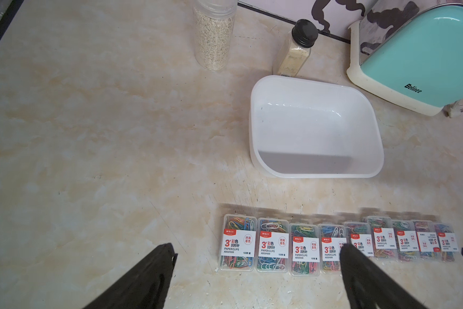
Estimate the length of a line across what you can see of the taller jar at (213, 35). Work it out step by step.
Physical size: about 5.8 cm
Endpoints: (195, 35), (231, 35)
Apparent size = 231 - 195 = 36 px
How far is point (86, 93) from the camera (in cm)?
27.7
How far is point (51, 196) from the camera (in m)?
0.23
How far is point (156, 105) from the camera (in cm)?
30.0
